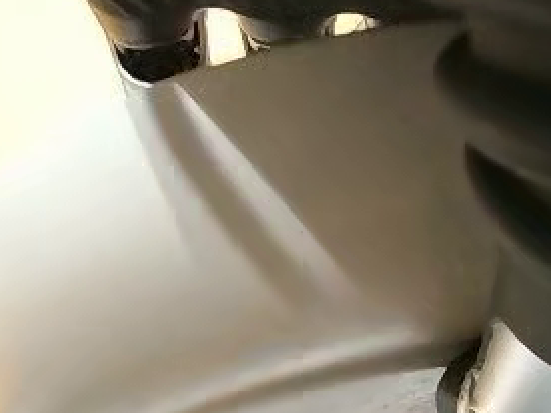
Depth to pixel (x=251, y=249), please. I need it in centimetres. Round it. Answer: 9 centimetres
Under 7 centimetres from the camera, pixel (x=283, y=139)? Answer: no
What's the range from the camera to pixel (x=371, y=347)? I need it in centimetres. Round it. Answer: 9 centimetres
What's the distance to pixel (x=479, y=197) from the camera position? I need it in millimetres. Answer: 68 millimetres
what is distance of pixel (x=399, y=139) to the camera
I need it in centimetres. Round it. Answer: 9 centimetres
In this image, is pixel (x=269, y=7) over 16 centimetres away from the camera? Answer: no
